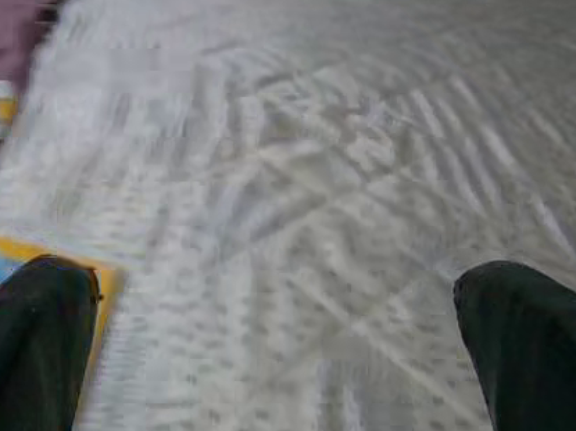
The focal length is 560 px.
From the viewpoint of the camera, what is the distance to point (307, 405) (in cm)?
32.0

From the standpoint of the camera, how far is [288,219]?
45.2cm

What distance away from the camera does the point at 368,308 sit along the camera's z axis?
390 mm

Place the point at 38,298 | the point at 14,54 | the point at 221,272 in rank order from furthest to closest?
the point at 14,54 → the point at 221,272 → the point at 38,298

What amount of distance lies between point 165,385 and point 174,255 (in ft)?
0.357

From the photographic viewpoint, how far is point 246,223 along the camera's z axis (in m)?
0.438

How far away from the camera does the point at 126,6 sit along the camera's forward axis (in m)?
0.750

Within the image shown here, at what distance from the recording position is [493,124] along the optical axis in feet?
2.137

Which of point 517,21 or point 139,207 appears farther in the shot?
point 517,21

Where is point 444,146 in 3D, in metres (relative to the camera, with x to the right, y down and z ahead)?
(0.157, -0.069, 0.592)

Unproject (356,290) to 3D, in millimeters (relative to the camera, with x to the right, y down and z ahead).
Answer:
(47, 53, 401)

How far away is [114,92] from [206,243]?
24.2 centimetres

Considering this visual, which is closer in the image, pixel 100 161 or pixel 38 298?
pixel 38 298

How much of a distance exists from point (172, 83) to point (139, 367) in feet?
1.200

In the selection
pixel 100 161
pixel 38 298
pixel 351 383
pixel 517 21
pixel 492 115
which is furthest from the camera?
pixel 517 21

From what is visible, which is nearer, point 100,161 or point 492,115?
point 100,161

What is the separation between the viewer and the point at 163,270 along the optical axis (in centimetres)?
38.2

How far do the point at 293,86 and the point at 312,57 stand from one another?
0.312ft

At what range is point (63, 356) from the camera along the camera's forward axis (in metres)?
0.082

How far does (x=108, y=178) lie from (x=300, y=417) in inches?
10.00

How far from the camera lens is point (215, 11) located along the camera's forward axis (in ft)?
2.583

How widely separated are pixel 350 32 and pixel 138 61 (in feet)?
1.052

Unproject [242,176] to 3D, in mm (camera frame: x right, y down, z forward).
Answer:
(-40, -33, 488)
